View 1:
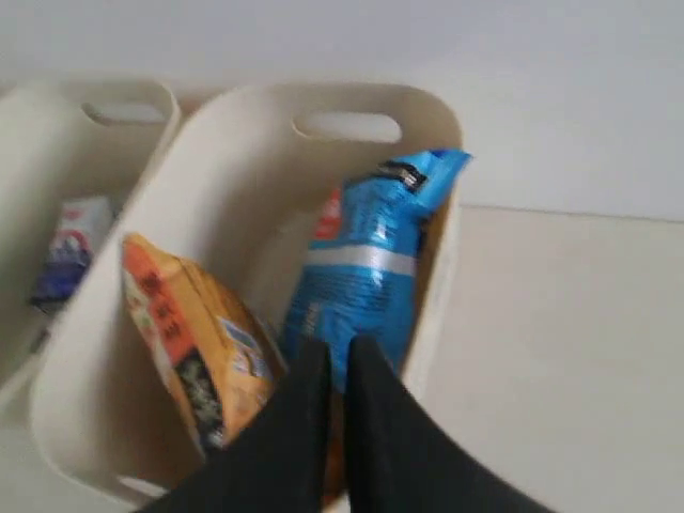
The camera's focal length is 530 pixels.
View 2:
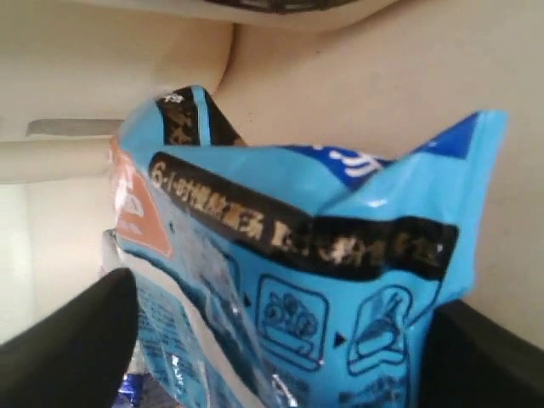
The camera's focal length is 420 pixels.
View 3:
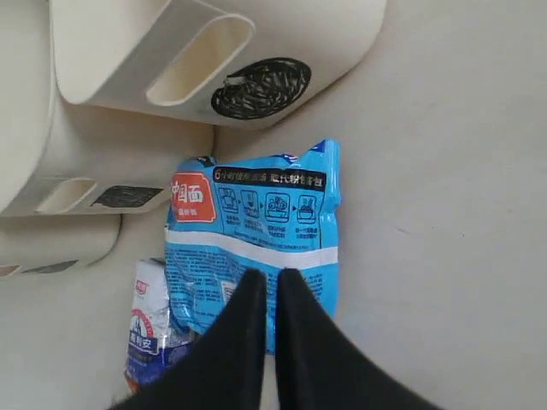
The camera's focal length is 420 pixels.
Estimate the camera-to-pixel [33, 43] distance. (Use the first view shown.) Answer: 387 millimetres
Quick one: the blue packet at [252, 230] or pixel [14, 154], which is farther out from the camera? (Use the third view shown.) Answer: pixel [14, 154]
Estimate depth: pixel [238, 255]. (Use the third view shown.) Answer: 275 millimetres
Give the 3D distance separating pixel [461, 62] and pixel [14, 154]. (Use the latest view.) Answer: 319 millimetres
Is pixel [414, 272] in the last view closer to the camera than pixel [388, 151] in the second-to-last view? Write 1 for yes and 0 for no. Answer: 0
